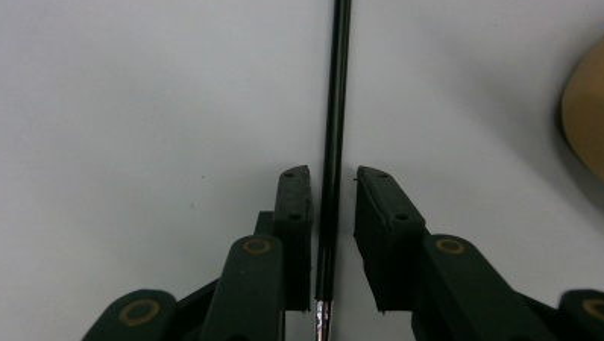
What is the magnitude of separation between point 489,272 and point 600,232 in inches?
3.57

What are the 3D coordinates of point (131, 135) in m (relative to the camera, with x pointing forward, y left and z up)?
(0.108, 0.056, 0.011)

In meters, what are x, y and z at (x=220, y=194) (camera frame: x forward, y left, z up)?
(0.109, 0.027, -0.008)

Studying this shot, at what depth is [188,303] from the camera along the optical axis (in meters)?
0.062

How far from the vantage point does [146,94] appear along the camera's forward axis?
109 mm

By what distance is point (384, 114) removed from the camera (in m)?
0.113

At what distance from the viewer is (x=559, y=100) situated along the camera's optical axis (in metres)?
0.116

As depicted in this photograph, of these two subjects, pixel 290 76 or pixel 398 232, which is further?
pixel 290 76

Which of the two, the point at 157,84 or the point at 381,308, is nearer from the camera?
the point at 381,308

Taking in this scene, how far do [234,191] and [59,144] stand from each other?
5.9cm

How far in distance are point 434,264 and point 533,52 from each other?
0.325 ft

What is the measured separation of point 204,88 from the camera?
11.0cm

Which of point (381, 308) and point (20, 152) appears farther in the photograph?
point (20, 152)

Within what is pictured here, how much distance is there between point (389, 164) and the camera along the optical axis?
11.2 cm

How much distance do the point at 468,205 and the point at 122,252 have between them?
117 millimetres

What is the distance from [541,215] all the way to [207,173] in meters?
0.117

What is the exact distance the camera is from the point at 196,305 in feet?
0.206

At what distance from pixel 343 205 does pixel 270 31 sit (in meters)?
0.064

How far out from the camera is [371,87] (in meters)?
0.113

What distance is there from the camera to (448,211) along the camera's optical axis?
0.370ft

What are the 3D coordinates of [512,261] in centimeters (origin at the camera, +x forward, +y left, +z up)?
(11.3, -7.3, -3.2)
